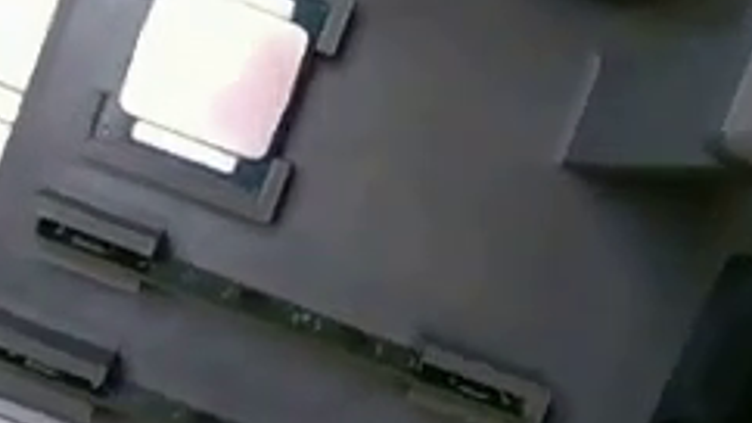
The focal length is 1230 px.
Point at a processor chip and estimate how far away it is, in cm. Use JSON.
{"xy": [222, 45], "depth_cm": 32.0}
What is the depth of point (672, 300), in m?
0.335
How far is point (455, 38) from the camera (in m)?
0.332
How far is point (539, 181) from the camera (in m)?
0.334
